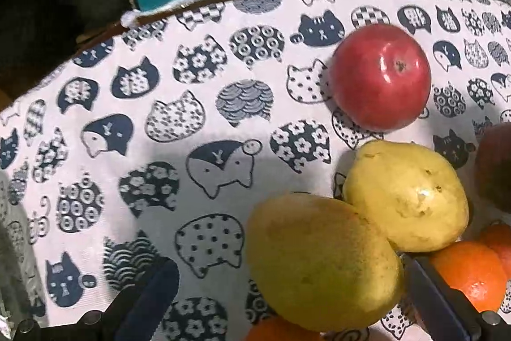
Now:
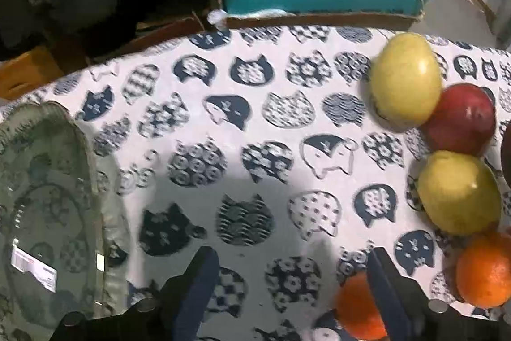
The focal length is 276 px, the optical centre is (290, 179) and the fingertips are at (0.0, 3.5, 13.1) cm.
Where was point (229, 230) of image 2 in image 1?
[116, 275]
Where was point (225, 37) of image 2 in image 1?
[107, 47]
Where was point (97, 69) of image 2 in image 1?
[5, 113]
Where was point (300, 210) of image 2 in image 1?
[192, 242]
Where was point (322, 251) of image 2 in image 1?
[225, 287]
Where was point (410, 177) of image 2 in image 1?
[339, 174]
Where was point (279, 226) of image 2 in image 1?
[168, 265]
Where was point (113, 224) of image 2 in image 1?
[31, 273]
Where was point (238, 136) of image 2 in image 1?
[117, 164]
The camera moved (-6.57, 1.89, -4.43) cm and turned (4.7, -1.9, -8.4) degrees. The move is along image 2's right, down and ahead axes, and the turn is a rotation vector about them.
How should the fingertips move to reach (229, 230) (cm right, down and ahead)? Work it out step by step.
Match in image 1: (116, 275)
Lens distortion: too large to triangulate
Depth by eye ~ 17.4 cm
Right of the camera ~ -4.0 cm
Down from the camera ~ 3.3 cm
From the fingertips = (right, down, depth) - fingertips = (-4.0, 3.3, 17.4) - (0.0, 3.5, 13.1) = (-4.0, -0.2, 4.3) cm
Between the fingers? no
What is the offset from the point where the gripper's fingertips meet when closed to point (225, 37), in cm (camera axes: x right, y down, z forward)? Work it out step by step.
Match in image 1: (107, 47)
Lens distortion: too large to triangulate
Depth by eye ~ 22.6 cm
Right of the camera ~ -6.1 cm
Down from the camera ~ -13.1 cm
From the fingertips = (right, down, depth) - fingertips = (-6.1, -13.1, 22.6) - (0.0, 3.5, 13.1) = (-6.1, -16.6, 9.5) cm
Between the fingers? no
